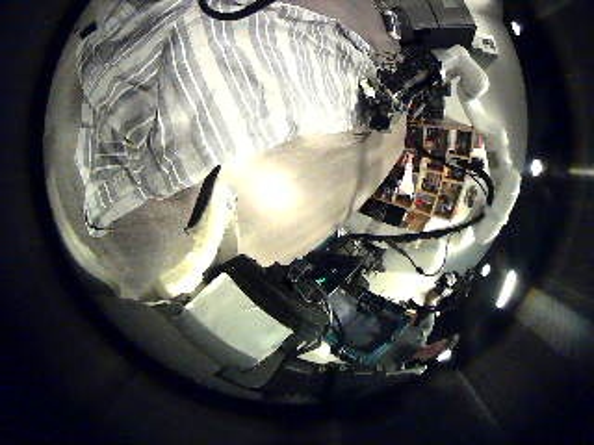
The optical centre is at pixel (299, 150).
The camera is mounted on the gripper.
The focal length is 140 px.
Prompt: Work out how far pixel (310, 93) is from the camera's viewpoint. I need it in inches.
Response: 9.1

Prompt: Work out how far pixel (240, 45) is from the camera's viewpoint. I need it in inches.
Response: 5.7

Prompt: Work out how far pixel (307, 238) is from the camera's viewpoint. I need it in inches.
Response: 12.0

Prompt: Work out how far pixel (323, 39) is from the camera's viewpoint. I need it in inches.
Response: 9.5

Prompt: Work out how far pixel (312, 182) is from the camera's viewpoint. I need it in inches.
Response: 11.3

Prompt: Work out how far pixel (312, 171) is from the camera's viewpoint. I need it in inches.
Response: 11.1

